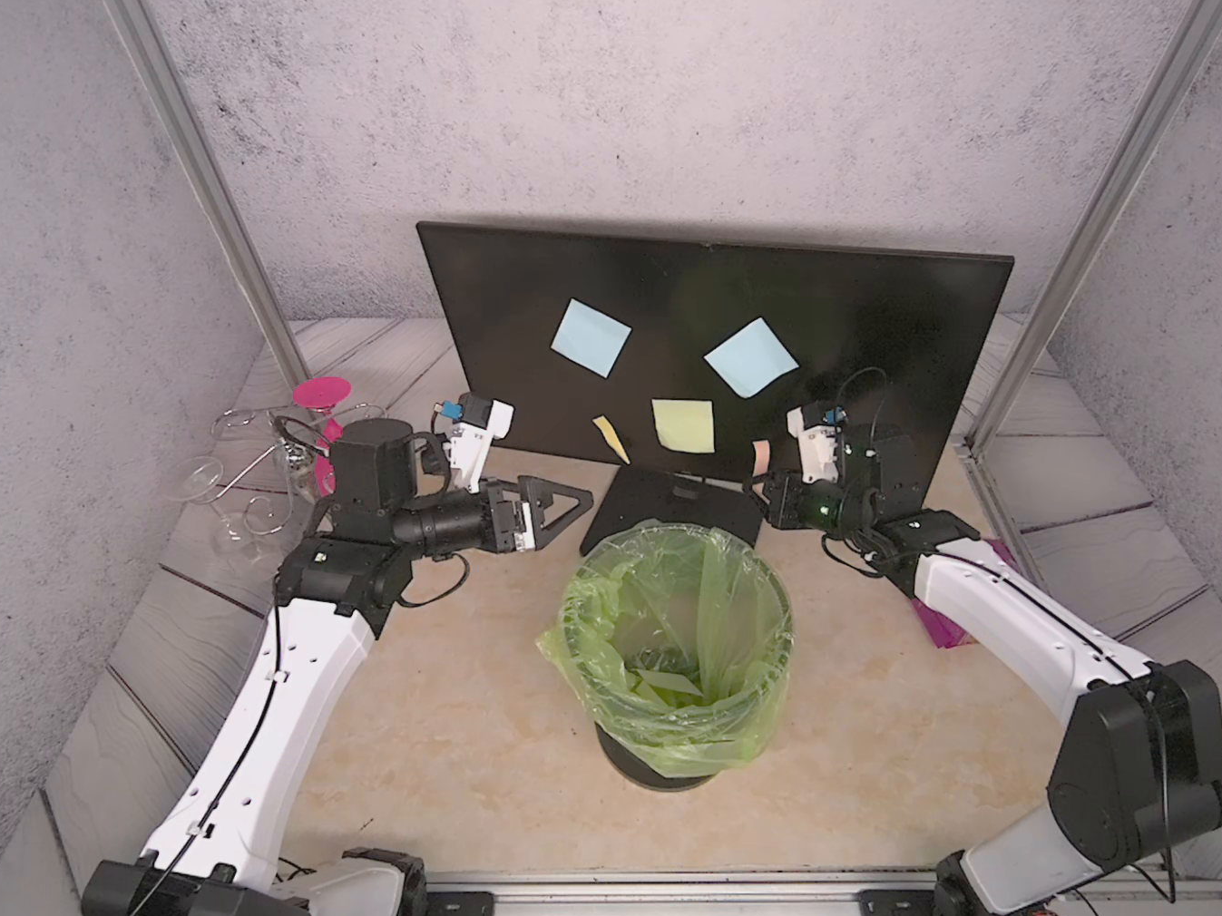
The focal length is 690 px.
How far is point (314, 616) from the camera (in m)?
0.487
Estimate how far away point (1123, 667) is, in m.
0.469
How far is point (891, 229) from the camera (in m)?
0.970
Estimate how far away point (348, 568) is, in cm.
50.9
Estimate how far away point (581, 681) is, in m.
0.656
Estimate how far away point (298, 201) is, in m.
0.935
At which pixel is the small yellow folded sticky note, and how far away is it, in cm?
(605, 428), 92.1 cm
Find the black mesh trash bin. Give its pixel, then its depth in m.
(676, 783), 0.848 m
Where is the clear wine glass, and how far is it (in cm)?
(262, 514), 77.9 cm
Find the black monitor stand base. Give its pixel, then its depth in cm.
(640, 495), 114.1 cm
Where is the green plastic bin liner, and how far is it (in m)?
(677, 638), 0.875 m
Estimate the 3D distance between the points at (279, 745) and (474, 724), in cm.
49.9
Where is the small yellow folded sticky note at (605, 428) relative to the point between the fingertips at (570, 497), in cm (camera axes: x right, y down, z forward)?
3.1, -9.1, 23.3
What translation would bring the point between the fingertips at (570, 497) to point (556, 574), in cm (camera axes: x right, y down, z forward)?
-1.8, 8.3, 4.6
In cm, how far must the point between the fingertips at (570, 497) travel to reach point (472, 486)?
11.0
